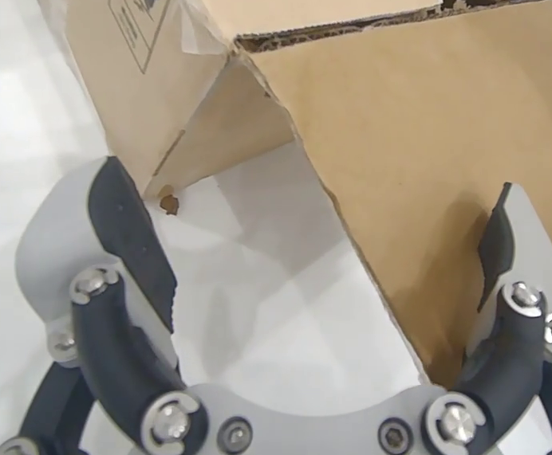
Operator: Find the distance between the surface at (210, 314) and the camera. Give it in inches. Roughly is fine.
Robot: 10 in.
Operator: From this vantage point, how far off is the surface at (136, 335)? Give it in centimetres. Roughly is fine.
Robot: 8 cm.
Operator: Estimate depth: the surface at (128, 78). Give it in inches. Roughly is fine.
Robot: 7 in.
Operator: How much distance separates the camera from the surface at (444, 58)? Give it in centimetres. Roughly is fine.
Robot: 13 cm.
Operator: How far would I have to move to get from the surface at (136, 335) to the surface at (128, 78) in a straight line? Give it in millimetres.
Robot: 125 mm.
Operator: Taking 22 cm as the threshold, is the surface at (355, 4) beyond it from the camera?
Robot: No.
